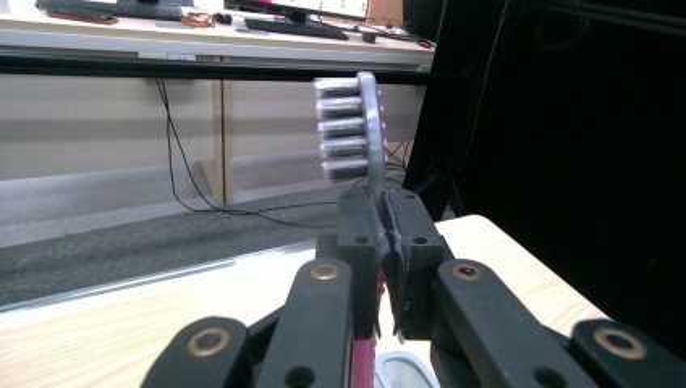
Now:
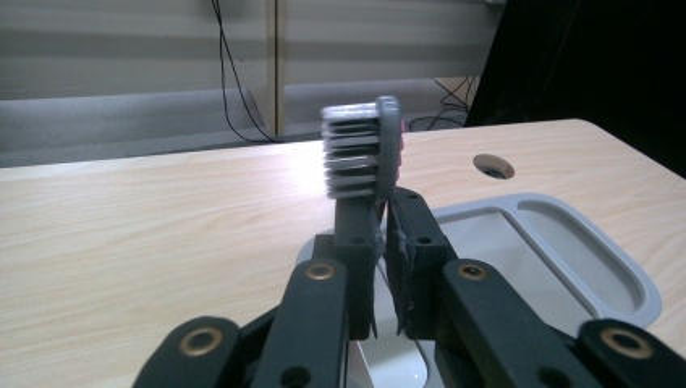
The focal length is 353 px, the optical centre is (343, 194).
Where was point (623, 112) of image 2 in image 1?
[529, 180]
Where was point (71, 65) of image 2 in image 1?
[7, 149]
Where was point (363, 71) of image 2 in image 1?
[306, 142]
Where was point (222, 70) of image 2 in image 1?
[169, 146]
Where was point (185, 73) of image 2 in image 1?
[130, 151]
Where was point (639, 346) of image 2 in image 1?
on the gripper
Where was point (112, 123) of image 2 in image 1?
[49, 198]
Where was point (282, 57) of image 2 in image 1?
[228, 133]
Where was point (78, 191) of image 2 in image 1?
[31, 343]
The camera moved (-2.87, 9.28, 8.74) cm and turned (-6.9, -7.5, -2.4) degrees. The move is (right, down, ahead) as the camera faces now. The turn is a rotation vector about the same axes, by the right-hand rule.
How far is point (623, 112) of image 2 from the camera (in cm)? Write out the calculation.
In image 1: (529, 180)
Lens distortion: small
Without the rotation = (529, 180) rotated by (6.9, 7.5, 2.4) degrees = (597, 144)
Shift in y = 144 − 112 = 32 px
Pixels from centre = 144 − 194 = -50 px
Depth = (focal length × move down − pixels from centre × move ahead) ÷ shift = (353 × 9.28 − (-50) × 8.74) ÷ 32 = (3275.84 − (-437)) ÷ 32 = 3712.84 ÷ 32 = 116.0 cm
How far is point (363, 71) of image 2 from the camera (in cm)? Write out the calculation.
In image 1: (306, 142)
Lens distortion: small
Without the rotation = (306, 142) rotated by (6.9, 7.5, 2.4) degrees = (355, 97)
Shift in y = 97 − 71 = 26 px
Pixels from centre = 97 − 194 = -97 px
Depth = (focal length × move down − pixels from centre × move ahead) ÷ shift = (353 × 9.28 − (-97) × 8.74) ÷ 26 = (3275.84 − (-847.78)) ÷ 26 = 4123.62 ÷ 26 = 158.6 cm
